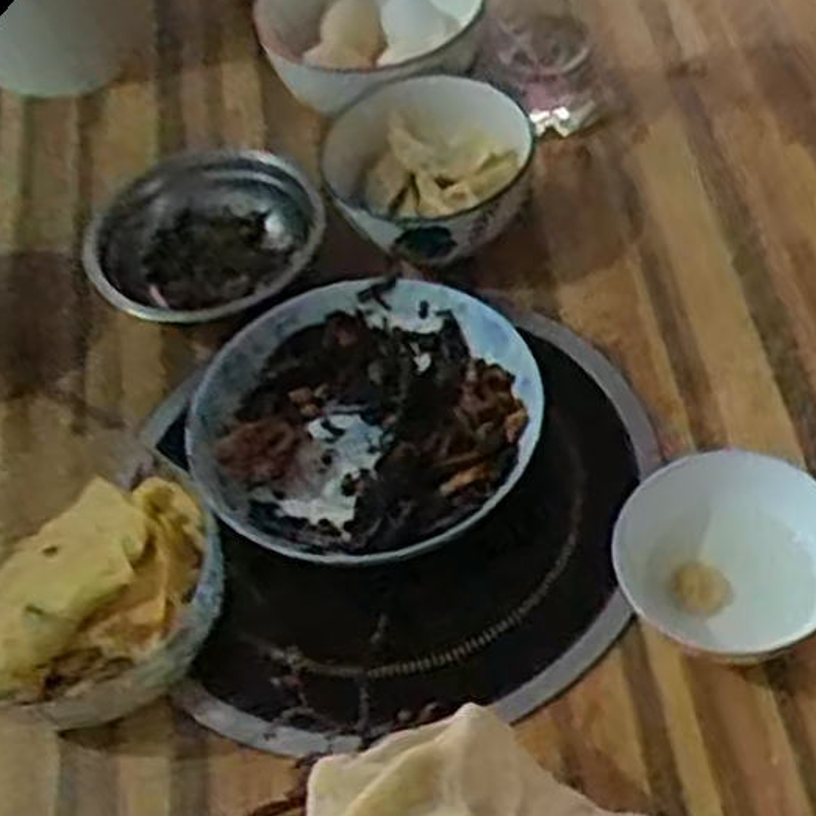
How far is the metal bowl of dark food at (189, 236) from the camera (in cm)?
77.2
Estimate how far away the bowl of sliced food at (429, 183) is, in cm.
74.7
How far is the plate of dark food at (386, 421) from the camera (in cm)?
67.6
